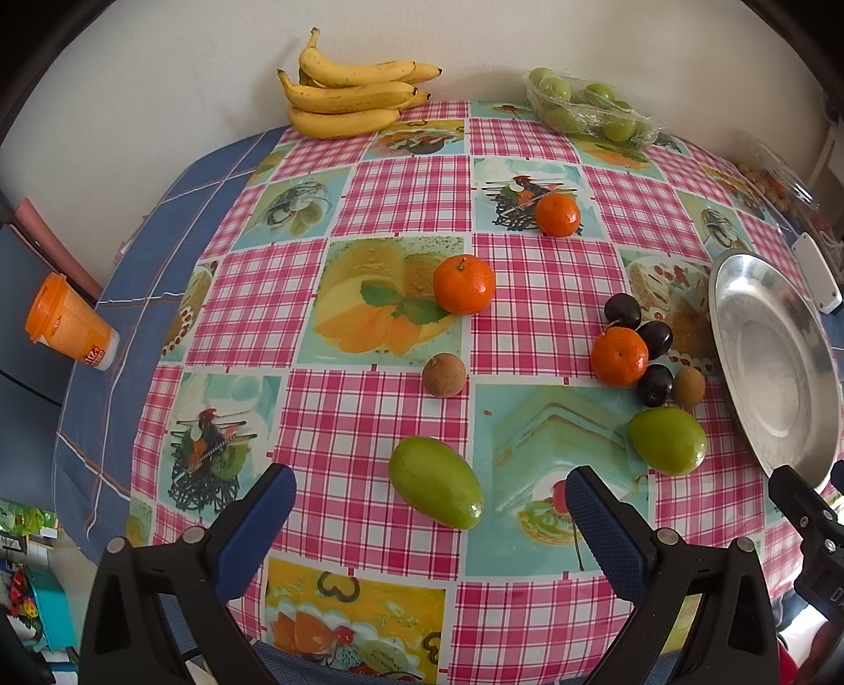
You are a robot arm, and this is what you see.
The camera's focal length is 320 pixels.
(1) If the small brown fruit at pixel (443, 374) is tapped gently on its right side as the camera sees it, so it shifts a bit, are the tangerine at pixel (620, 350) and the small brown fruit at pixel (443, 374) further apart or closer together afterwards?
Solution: Further apart
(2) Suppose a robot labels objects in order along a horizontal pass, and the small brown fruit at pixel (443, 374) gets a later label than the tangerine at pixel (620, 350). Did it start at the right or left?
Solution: Right
